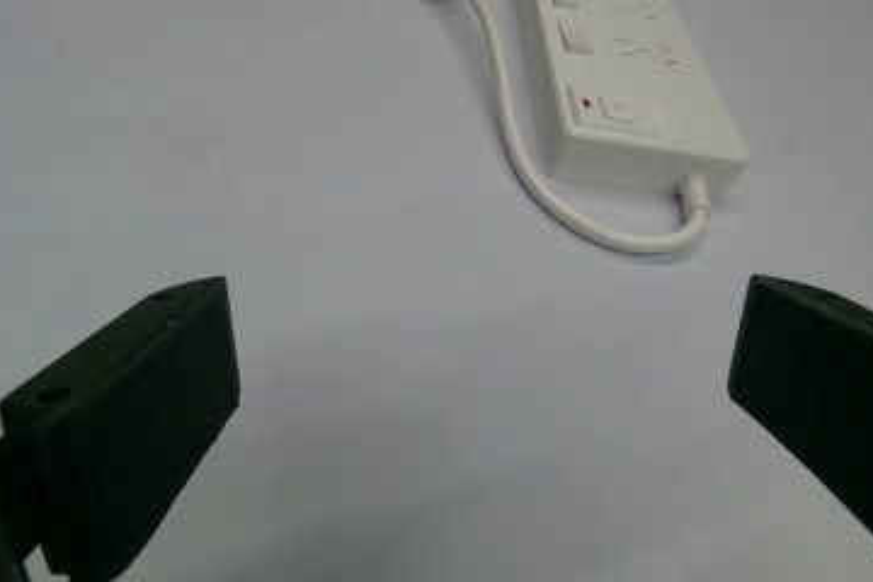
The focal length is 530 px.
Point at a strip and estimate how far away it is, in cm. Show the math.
Location: (631, 83)
Edge pixels: (532, 100), (721, 100)
Size in pixels = 721 - 532 = 189 px
Physical size ≈ 9.0 cm
Depth = focal length * physical size / size in pixels = 530 * 9.0 / 189 = 25.2 cm
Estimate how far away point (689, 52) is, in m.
0.271
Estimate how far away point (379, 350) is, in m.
0.169
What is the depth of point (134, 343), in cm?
6.9
